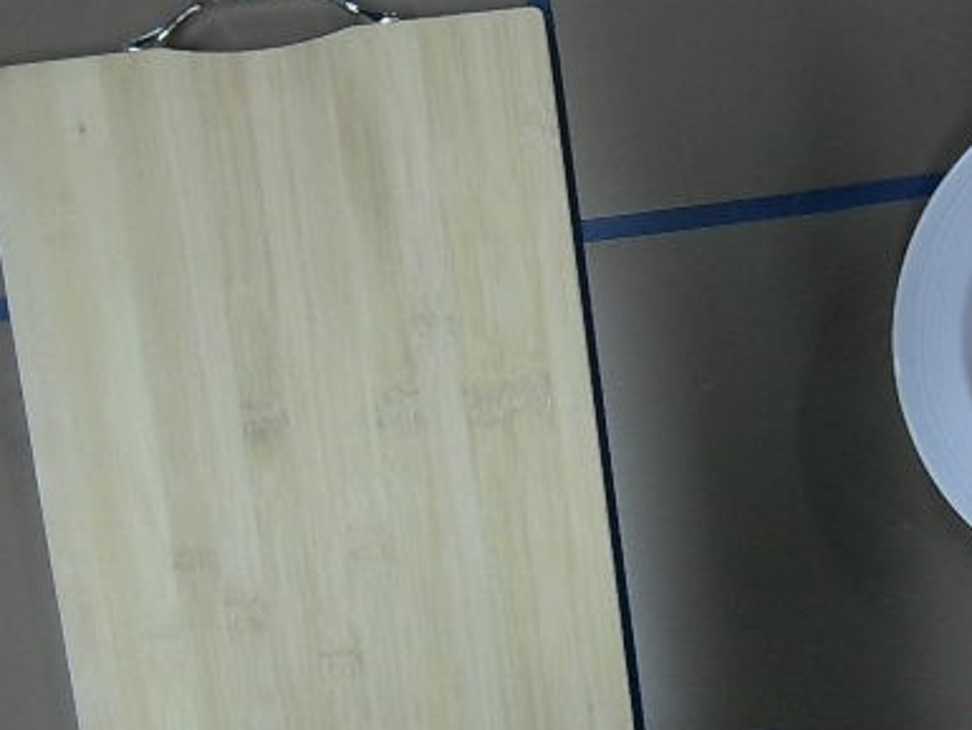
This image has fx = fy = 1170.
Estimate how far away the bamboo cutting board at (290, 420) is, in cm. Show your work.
True size ≈ 24.3 cm
Edge pixels: (34, 453), (590, 382)
Apparent size = √((590 − 34)² + (453 − 382)²) = 561 px
Distance = focal length × true size ÷ apparent size = 1170 × 24.3 ÷ 561 = 50.7 cm
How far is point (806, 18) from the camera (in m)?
0.504
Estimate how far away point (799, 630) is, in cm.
53.0
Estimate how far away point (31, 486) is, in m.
0.512
